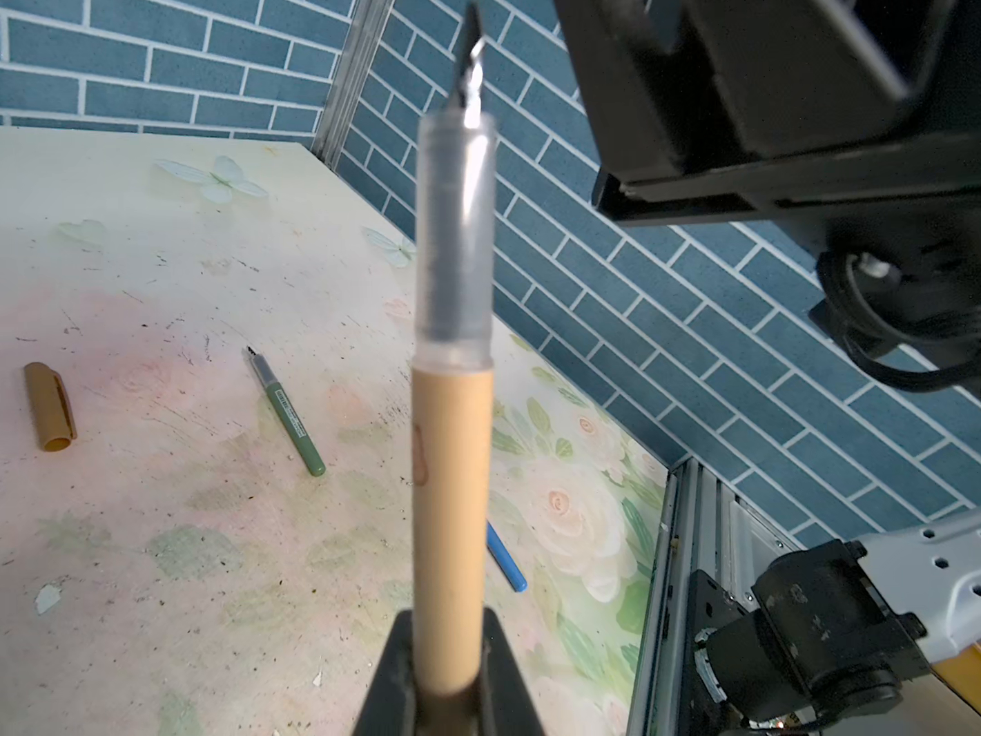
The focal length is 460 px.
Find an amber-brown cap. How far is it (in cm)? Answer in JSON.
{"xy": [50, 407], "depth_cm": 27.5}
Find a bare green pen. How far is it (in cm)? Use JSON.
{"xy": [290, 415], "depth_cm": 35.6}
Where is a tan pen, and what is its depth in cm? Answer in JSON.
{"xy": [454, 481], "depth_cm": 6.4}
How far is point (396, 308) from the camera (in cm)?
54.5
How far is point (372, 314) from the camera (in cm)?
51.6
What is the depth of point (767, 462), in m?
0.618
